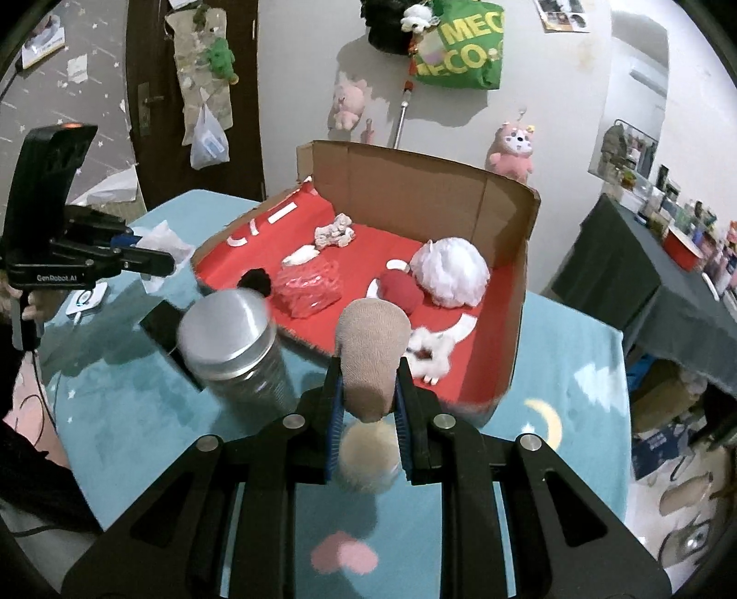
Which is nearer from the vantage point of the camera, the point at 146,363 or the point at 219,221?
the point at 146,363

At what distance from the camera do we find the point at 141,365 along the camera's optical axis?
0.241 meters

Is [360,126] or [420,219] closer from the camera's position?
[420,219]

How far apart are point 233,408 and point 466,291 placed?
258 mm

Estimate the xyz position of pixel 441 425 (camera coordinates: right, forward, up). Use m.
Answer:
(0.021, 0.073, -0.037)

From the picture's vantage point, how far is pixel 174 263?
176mm

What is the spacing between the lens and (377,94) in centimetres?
104.6

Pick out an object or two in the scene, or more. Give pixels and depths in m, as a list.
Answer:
- beige sock (372, 341): 0.103 m

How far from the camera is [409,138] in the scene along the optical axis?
1.123m

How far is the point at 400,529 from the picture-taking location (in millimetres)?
156

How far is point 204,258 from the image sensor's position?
0.305 meters

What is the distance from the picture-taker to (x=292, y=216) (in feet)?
1.380

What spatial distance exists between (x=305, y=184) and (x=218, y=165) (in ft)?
4.036

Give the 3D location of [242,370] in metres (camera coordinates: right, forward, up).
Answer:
(-0.063, 0.132, -0.039)

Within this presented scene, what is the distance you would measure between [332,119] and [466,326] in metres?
1.321

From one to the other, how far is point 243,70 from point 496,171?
4.629 ft

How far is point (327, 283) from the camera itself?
285mm

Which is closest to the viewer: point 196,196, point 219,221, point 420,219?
point 420,219
